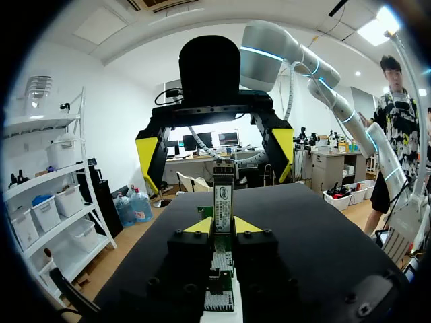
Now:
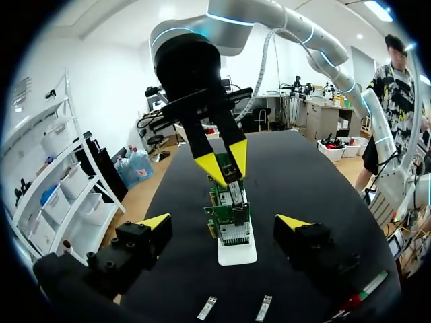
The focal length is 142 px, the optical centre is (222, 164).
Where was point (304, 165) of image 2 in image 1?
[309, 219]
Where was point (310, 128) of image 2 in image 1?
[315, 180]
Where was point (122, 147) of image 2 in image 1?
[125, 185]
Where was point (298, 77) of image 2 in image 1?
[303, 128]
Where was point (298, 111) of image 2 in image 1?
[304, 164]
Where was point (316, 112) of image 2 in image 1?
[322, 162]
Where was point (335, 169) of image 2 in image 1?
[345, 219]
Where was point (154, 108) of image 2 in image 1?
hidden
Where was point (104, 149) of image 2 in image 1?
[106, 181]
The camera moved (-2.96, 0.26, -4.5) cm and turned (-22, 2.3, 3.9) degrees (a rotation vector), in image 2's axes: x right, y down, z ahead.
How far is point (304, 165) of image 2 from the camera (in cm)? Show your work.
In image 1: (309, 219)
Lens distortion: too large to triangulate
Depth ≈ 46.9 cm
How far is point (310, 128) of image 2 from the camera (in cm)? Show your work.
In image 1: (315, 180)
Lens distortion: too large to triangulate
Depth ≈ 182.4 cm
